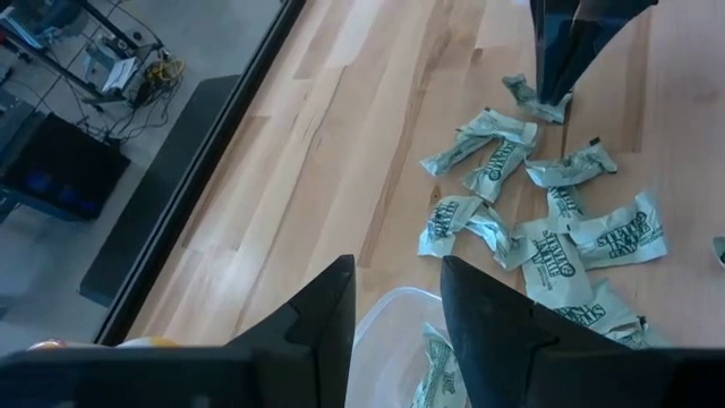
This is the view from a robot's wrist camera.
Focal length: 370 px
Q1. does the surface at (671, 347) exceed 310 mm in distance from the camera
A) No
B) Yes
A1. A)

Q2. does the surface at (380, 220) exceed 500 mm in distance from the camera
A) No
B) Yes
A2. A)

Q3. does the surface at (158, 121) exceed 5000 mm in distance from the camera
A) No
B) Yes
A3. A)

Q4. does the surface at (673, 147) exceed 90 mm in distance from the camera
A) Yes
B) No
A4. A)

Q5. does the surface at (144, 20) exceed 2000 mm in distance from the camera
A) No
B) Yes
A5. B)

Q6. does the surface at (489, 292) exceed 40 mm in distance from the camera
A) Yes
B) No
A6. A)

